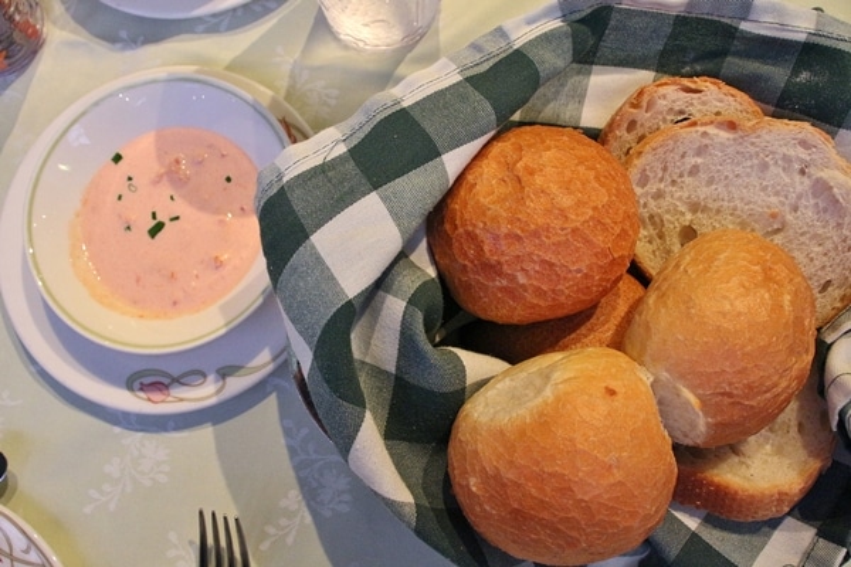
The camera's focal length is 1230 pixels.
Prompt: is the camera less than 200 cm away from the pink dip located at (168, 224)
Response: yes

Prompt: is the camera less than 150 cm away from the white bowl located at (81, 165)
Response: yes

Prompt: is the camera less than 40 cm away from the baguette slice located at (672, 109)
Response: no

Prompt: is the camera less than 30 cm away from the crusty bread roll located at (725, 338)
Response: no

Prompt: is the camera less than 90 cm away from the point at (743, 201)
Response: yes

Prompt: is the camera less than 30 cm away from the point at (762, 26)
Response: no

